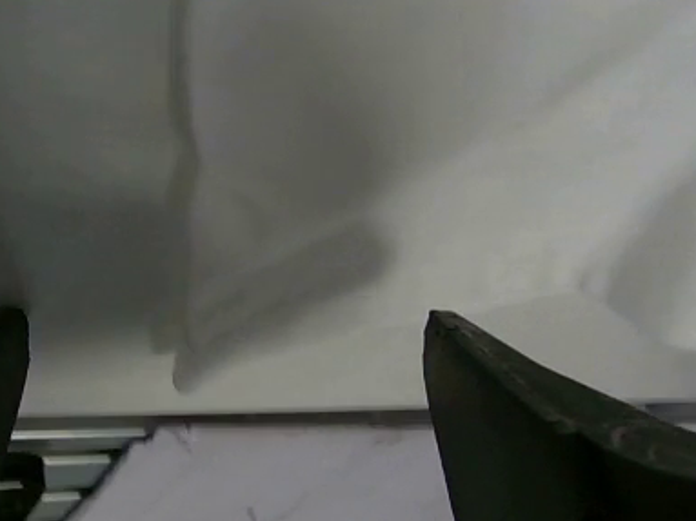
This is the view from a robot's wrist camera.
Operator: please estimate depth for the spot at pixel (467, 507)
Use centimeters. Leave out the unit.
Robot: 12.2
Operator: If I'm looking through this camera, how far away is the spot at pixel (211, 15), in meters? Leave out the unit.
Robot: 0.098
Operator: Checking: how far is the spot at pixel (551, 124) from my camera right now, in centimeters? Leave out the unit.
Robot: 14.5
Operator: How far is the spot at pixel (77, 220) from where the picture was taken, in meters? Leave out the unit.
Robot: 0.122
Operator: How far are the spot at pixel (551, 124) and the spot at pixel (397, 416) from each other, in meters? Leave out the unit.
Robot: 0.139
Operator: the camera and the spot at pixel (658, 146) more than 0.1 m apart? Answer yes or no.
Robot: yes
